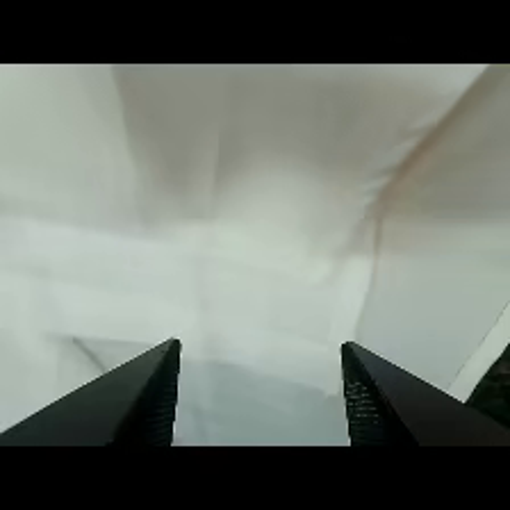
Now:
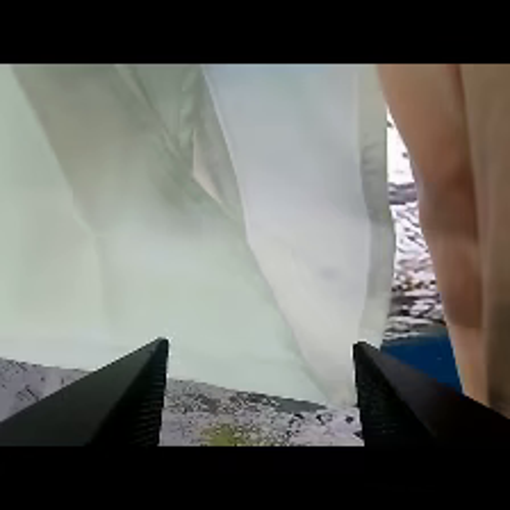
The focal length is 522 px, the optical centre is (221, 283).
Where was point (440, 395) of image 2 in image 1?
on the gripper
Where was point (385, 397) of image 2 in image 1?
on the gripper
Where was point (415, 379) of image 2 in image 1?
on the gripper
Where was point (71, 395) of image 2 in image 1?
on the gripper
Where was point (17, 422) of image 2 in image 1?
on the gripper
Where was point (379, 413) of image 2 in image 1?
on the gripper
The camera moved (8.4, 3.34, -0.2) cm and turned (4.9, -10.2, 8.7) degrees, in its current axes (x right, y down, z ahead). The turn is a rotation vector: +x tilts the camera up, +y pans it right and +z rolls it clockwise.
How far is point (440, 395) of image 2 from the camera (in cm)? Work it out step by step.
Same point in image 1: it moves with the camera, so can't triangulate
Depth ≈ 12.8 cm
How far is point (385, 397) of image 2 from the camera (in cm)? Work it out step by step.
Same point in image 1: it moves with the camera, so can't triangulate
Depth ≈ 13.8 cm
